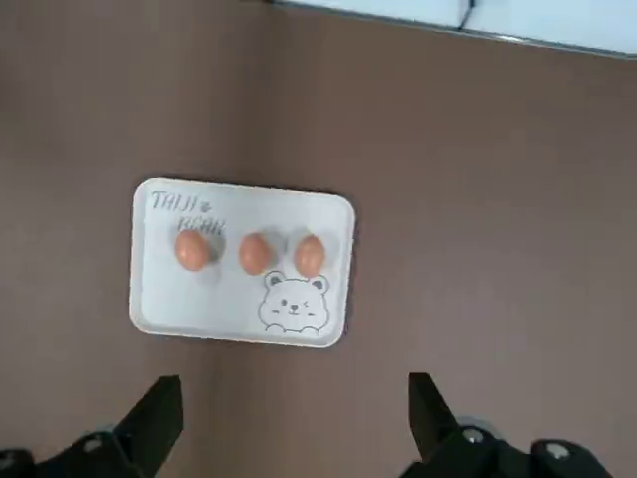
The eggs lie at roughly 52.4 cm from the camera.
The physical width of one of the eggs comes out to 4.5 cm.
